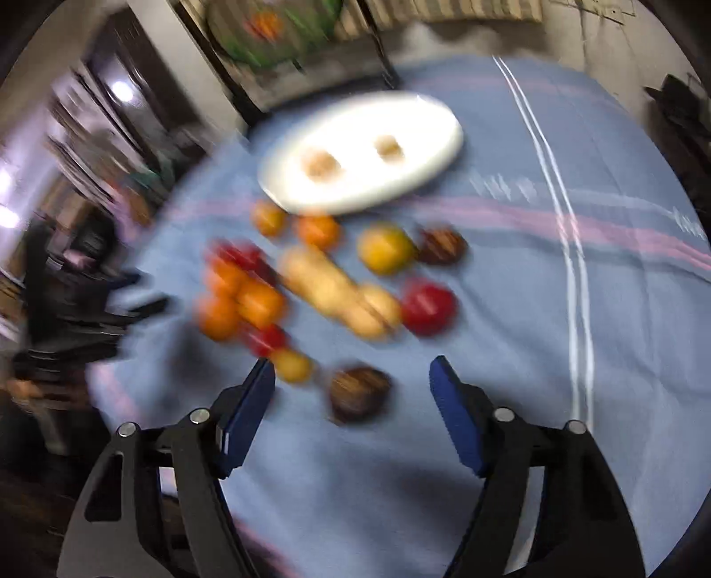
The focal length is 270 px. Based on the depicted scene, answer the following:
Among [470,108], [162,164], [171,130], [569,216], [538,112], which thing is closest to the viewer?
[569,216]

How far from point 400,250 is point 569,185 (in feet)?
0.648

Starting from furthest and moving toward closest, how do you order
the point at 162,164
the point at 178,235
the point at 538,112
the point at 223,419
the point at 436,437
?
the point at 162,164 > the point at 178,235 > the point at 538,112 > the point at 436,437 > the point at 223,419

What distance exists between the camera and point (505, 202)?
0.729 feet

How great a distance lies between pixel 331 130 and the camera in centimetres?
37.8

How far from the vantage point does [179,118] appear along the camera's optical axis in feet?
3.697

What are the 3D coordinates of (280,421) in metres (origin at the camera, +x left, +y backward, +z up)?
(0.059, -0.200, -0.107)

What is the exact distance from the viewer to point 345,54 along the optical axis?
0.823 meters

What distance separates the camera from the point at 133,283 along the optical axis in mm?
223

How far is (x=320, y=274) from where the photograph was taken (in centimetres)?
22.9

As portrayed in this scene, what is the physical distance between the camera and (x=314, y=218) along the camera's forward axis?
0.864ft

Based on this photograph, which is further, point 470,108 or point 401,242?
point 470,108

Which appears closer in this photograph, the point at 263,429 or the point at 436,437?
the point at 436,437

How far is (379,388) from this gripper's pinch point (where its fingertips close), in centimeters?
5.6

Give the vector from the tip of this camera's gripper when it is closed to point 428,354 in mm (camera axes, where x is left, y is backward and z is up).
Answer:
(-54, -59, -9)

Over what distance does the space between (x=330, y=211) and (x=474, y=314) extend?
0.186 meters

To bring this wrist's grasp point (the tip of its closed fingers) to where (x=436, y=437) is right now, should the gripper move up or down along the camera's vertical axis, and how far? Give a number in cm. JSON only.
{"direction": "down", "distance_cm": 6.0}

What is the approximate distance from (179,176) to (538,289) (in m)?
1.987

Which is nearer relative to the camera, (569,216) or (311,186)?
(569,216)

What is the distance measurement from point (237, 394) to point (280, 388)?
14.2cm

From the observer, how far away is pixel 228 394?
84 millimetres

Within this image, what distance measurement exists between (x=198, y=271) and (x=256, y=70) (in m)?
1.163

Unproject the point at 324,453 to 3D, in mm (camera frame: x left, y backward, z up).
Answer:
(21, -174, -120)

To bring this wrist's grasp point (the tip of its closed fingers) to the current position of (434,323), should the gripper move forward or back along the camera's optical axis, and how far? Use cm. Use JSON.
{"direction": "forward", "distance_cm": 4.0}

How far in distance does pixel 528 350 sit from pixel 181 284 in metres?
0.434

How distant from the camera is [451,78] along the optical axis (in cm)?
38.1

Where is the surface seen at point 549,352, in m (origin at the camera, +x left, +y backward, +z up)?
(-0.137, -0.151, -0.044)
